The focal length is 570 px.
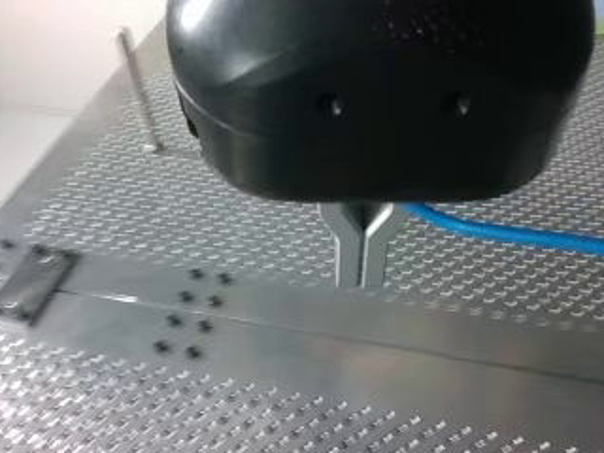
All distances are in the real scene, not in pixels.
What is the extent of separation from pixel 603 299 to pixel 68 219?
562 mm

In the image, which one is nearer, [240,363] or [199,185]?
[240,363]

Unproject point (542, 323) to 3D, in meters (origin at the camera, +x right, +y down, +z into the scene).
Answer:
(0.223, 0.090, 0.524)

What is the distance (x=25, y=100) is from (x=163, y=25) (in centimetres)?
125.6

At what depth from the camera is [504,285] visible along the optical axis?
0.557 metres

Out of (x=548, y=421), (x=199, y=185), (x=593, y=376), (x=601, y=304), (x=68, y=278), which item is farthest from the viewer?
(x=199, y=185)

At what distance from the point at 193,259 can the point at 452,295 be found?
0.867 ft

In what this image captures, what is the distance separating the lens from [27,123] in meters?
1.998

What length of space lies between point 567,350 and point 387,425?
0.590 feet

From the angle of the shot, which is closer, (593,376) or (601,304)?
(593,376)

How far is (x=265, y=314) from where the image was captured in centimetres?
54.2

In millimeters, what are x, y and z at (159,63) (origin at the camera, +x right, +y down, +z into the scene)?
(-219, -251, 899)

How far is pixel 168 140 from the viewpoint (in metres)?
0.752

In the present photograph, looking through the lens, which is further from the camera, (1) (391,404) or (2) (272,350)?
(2) (272,350)

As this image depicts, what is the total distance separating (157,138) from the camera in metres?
0.753

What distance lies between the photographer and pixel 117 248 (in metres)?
0.613

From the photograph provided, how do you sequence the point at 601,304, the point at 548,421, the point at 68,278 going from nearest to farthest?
the point at 548,421
the point at 601,304
the point at 68,278

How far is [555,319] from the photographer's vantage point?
1.723 ft

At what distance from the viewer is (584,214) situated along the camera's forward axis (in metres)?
0.626

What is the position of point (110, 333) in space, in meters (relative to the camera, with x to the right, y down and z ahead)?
(-0.176, 0.098, 0.532)

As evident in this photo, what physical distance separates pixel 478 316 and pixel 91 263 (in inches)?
15.37

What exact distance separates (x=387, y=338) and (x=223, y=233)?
0.712 feet

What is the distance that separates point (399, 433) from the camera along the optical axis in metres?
0.451
